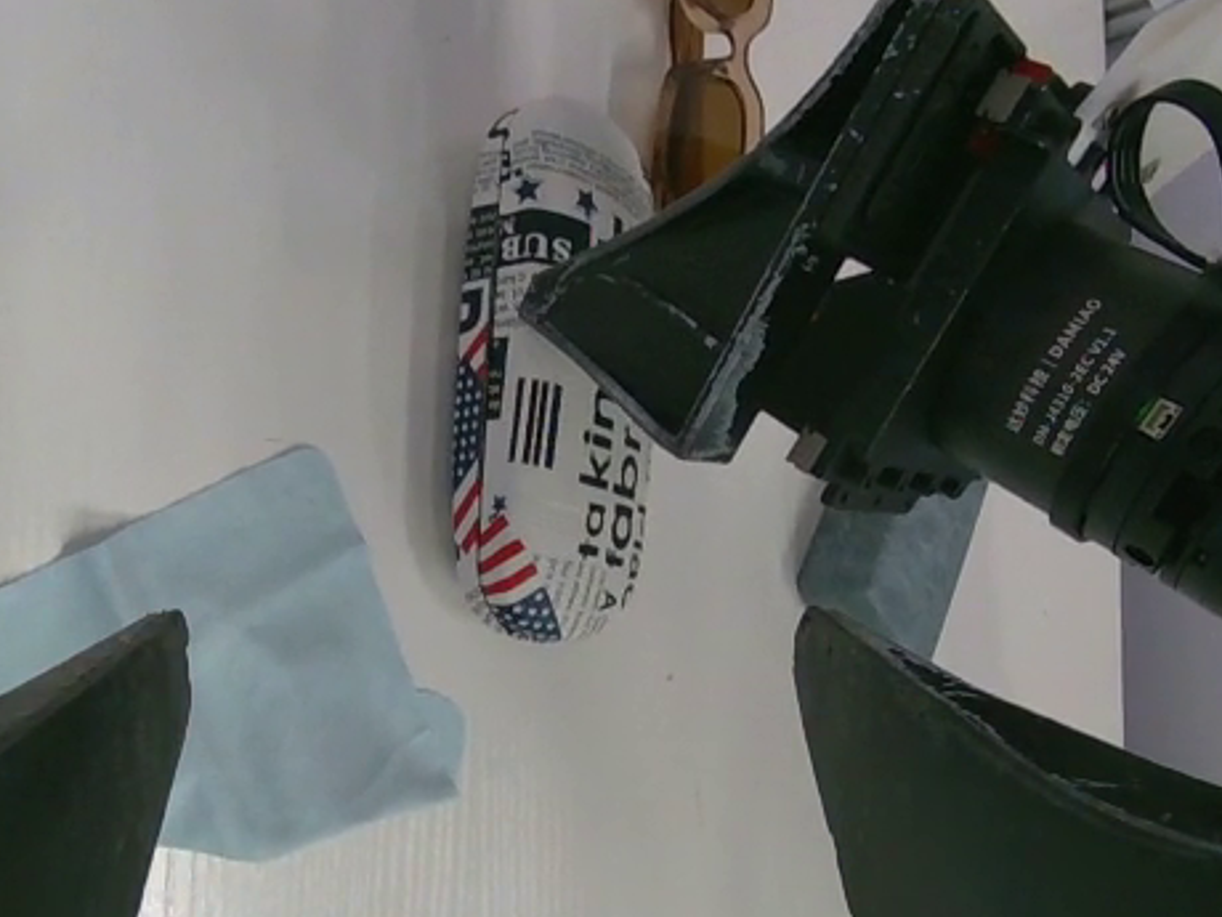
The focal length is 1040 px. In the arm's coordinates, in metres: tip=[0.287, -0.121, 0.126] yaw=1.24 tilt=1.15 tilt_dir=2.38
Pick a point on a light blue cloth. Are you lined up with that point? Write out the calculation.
Light blue cloth: at (314, 734)
Where the gripper would land if lowered straight down: (133, 616)
Error right in the image: about 0.047 m
Error up in the image: about -0.030 m
Image right, in the arm's axes = (cos(yaw), sin(yaw)) = (cos(1.24), sin(1.24)) = (0.325, 0.946)
Image up, in the arm's axes = (-sin(yaw), cos(yaw)) = (-0.946, 0.325)
Move = error right * image right + error up * image up = 0.047 * (0.325, 0.946) + (-0.030) * (-0.946, 0.325) = (0.044, 0.035) m
Goal = tip + move = (0.287, -0.121) + (0.044, 0.035) = (0.331, -0.086) m
Length of the move = sqrt(0.044^2 + 0.035^2) = 0.056 m
Lined up (within 0.02 m)? 0.056 >= 0.02, so no
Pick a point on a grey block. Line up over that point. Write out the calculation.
Grey block: at (885, 570)
Where the gripper would land if lowered straight down: (133, 616)
Error right in the image: about 0.294 m
Error up in the image: about 0.014 m
Image right, in the arm's axes = (cos(yaw), sin(yaw)) = (cos(1.24), sin(1.24)) = (0.325, 0.946)
Image up, in the arm's axes = (-sin(yaw), cos(yaw)) = (-0.946, 0.325)
Move = error right * image right + error up * image up = 0.294 * (0.325, 0.946) + 0.014 * (-0.946, 0.325) = (0.082, 0.283) m
Goal = tip + move = (0.287, -0.121) + (0.082, 0.283) = (0.369, 0.162) m
Length of the move = sqrt(0.082^2 + 0.283^2) = 0.295 m
Lined up before the move (within 0.02 m)? 0.295 >= 0.02, so no
